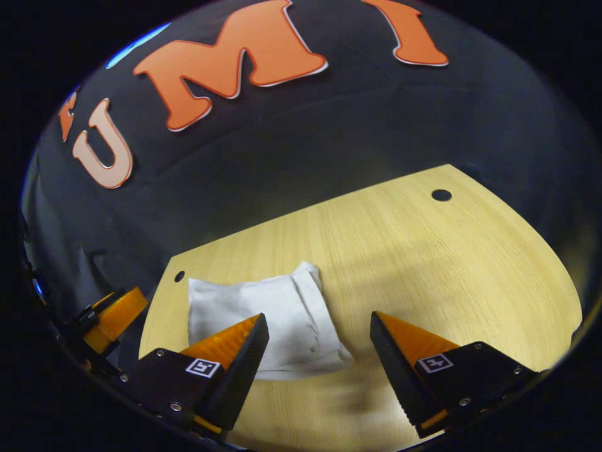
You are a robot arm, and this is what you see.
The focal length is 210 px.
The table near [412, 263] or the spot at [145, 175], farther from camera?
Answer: The spot at [145, 175] is the more distant one.
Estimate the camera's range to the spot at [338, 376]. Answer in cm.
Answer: 21.9 cm or so.
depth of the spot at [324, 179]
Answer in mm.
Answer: It's roughly 547 mm from the lens.
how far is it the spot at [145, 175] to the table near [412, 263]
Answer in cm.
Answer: Roughly 70.2 cm.
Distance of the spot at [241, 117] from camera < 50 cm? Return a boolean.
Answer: True
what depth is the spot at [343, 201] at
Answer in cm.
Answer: Maybe 58.6 cm.
